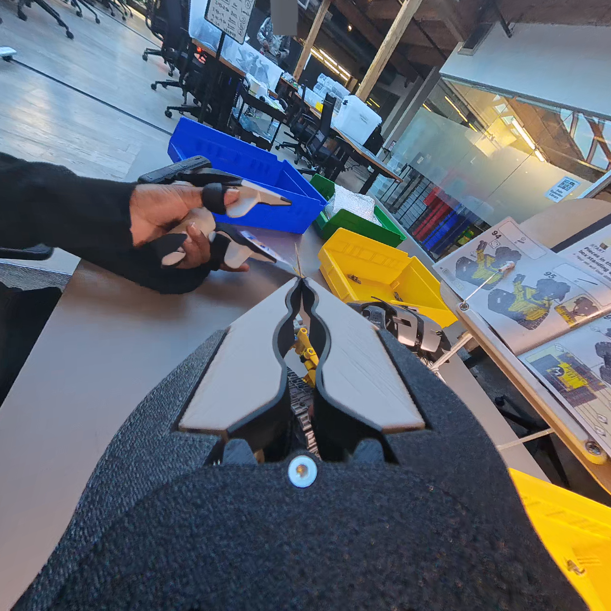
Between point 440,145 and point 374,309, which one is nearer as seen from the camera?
point 374,309

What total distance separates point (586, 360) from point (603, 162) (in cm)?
462.6

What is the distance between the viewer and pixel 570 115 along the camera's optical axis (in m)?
3.36

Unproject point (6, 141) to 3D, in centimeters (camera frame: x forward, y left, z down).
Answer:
(132.6, 154.7, -85.0)

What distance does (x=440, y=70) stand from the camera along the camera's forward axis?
499.4 cm

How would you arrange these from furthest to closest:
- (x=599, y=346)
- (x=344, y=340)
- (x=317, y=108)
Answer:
(x=317, y=108), (x=599, y=346), (x=344, y=340)

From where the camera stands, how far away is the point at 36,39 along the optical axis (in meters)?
2.36

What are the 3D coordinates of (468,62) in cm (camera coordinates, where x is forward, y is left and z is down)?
(455.8, -290.0, -432.0)

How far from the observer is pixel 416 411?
0.07 m

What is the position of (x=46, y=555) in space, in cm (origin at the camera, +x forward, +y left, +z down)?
(15.3, 15.5, 14.9)

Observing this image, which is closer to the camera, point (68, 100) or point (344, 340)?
point (344, 340)

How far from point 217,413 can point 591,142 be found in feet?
16.93

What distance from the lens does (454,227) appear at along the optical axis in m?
4.52

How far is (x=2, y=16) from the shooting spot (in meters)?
2.33

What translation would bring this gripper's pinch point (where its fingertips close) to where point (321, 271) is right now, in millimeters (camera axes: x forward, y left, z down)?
(422, -37, -61)

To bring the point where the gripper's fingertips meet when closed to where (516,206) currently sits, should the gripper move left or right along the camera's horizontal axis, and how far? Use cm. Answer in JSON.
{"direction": "right", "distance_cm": 296.0}

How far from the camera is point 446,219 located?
15.293 ft

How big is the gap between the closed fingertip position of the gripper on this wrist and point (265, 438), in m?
0.10

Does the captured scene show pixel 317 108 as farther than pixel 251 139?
Yes

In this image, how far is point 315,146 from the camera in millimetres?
3359

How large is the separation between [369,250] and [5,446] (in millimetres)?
605

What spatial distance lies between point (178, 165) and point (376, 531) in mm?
423

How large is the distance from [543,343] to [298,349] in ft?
1.00

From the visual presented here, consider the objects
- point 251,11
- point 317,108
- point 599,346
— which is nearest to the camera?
point 599,346

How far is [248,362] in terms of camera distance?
0.08m

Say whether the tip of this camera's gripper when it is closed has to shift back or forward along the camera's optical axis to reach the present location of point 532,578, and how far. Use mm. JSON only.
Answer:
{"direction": "back", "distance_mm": 113}
